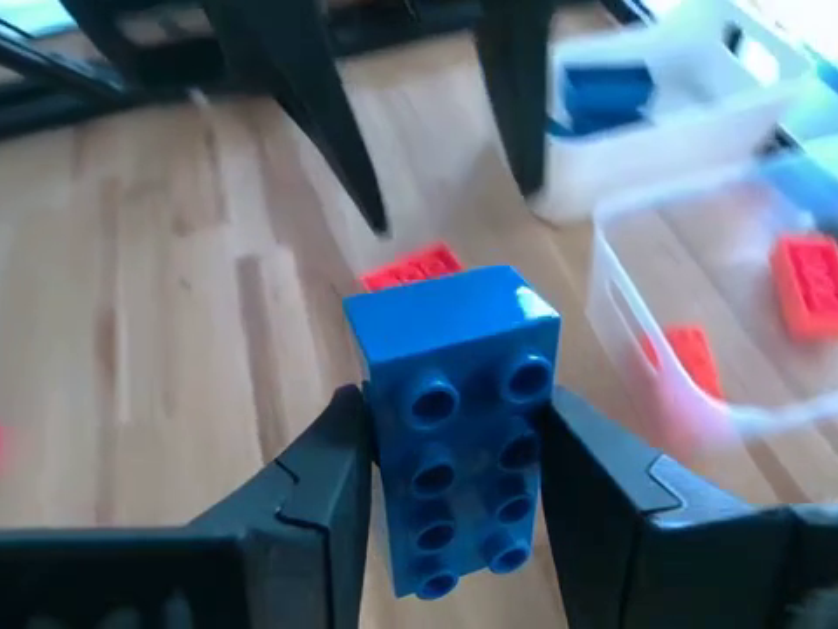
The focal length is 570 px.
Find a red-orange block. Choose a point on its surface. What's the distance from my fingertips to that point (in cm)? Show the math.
Where the fingertips would meet: pixel (451, 411), depth ≈ 10.9 cm
Red-orange block: pixel (416, 264), depth ≈ 38.6 cm
Ahead = object depth - fingertip depth = 38.6 - 10.9 = 27.7 cm
Right of the fingertips ≈ 0.3 cm
Down from the fingertips ≈ -5.3 cm
Distance = sqrt(ahead^2 + right^2 + down^2) = sqrt(27.7^2 + 0.3^2 + (-5.3)^2) = 28.2 cm
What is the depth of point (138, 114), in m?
0.537
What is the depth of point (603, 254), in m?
0.328
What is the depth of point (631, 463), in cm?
7.4
